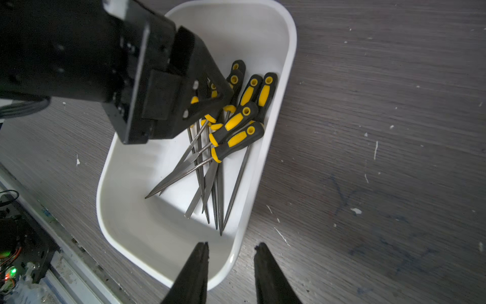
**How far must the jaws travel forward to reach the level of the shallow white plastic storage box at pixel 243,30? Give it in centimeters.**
15.1 cm

